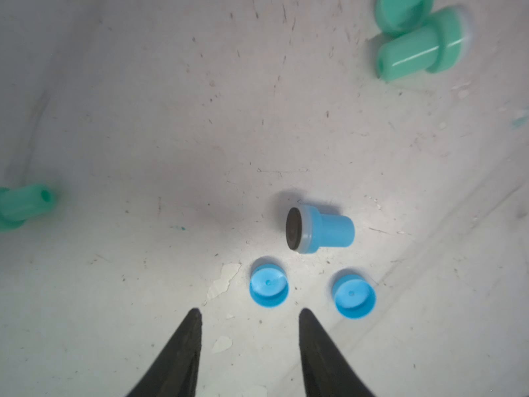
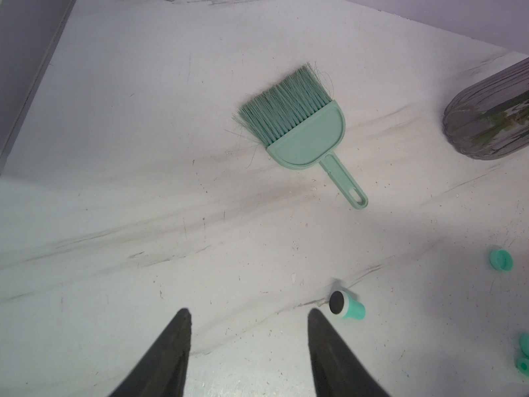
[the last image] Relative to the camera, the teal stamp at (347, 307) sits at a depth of 9.6 inches.
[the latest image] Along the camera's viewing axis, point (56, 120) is 10.0 inches out.
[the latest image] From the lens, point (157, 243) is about 9.7 inches away.
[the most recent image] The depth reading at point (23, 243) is 8.8 inches.
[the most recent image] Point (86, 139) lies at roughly 10.0 inches from the camera.
